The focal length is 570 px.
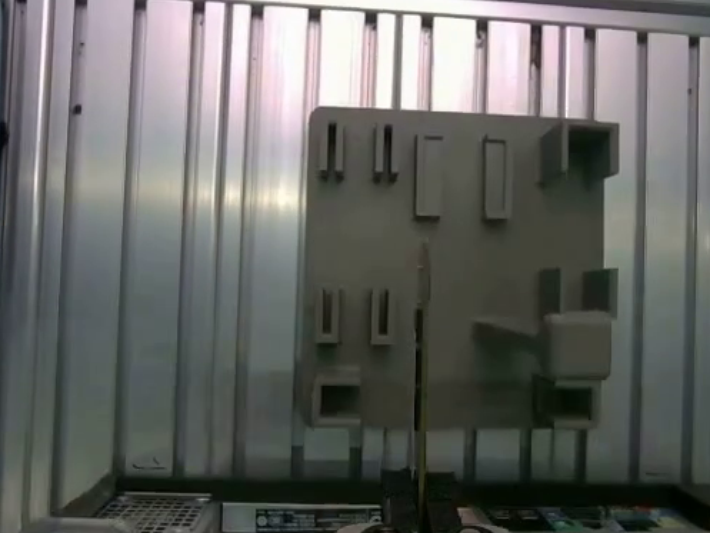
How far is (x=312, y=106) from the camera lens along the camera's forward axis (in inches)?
15.69

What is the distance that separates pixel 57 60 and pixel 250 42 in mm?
131

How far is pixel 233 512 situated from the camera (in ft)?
1.198

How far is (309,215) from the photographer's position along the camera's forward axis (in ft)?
1.266

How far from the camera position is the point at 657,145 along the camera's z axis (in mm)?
402

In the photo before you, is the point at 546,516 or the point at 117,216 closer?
the point at 546,516

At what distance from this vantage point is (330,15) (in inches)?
15.81

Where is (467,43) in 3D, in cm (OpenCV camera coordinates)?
(8.0, -15.9, 40.2)

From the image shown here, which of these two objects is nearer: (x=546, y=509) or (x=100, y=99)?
(x=546, y=509)

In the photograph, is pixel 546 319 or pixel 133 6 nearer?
pixel 546 319

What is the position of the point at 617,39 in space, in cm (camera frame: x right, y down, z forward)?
(19.1, -16.6, 40.5)

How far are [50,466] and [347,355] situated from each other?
0.693 ft

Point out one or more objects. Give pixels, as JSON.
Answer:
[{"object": "tray", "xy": [497, 343]}, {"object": "ram", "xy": [423, 357]}]

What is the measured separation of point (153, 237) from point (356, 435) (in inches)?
7.57

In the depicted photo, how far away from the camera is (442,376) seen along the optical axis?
1.253 feet

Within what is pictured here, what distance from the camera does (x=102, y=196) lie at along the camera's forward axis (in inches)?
15.36

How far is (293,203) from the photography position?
15.45 inches

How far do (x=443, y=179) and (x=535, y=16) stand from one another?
14.0 centimetres
